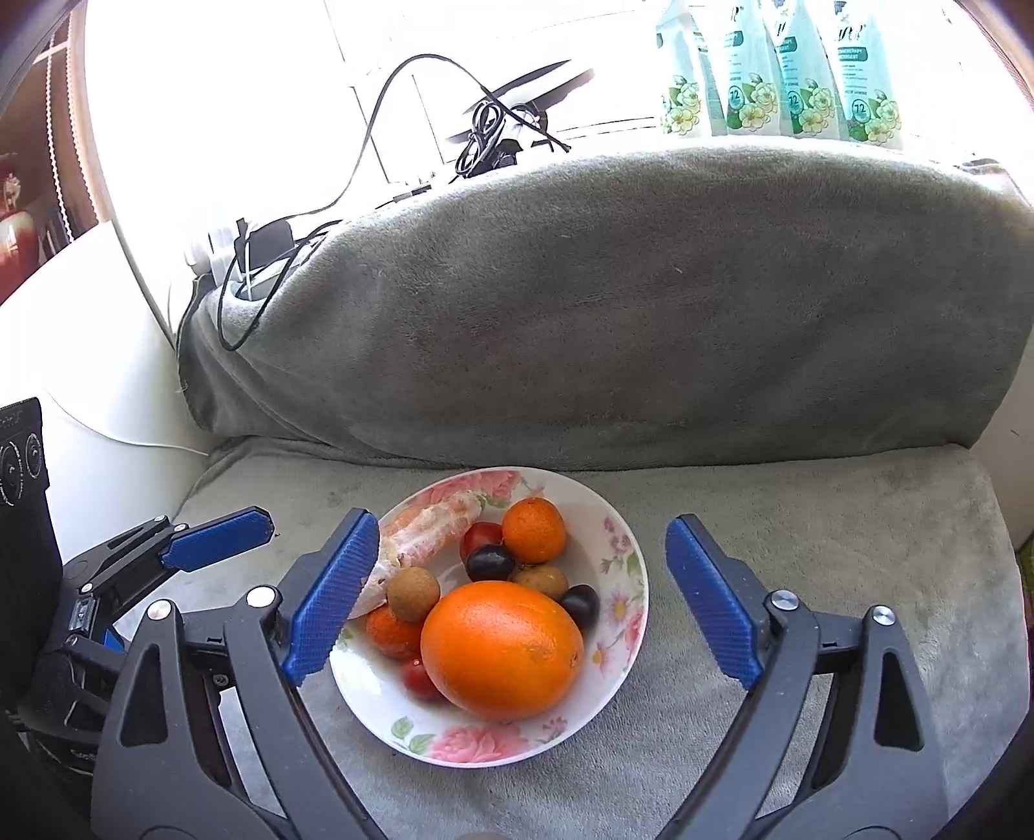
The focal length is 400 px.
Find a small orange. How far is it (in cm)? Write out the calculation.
Location: (533, 526)
Endpoints: (503, 536), (564, 524)
Apparent size = √((564 - 503)² + (536 - 524)²) = 62 px
Actual size ≈ 3.3 cm
Distance = focal length · actual size / apparent size = 400 · 3.3 / 62 = 21.3 cm
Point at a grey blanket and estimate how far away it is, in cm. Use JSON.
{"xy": [748, 302], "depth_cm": 16.6}
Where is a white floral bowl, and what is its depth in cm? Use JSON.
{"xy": [601, 555], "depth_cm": 19.7}
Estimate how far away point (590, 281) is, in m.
0.185
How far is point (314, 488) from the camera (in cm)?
34.3
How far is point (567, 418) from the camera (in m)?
0.257
